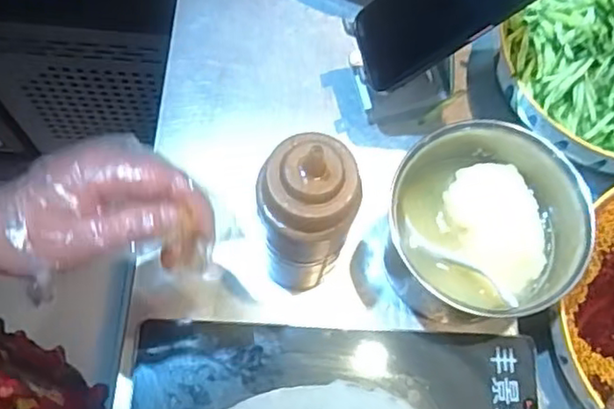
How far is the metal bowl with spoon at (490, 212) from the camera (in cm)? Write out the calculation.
Edges: (388, 225), (595, 225)
Real size across the view ≈ 15.4 cm
Apparent size = 595 - 388 = 207 px
Focal length ≈ 650 px
Depth = focal length * real size / apparent size = 650 * 15.4 / 207 = 48.4 cm
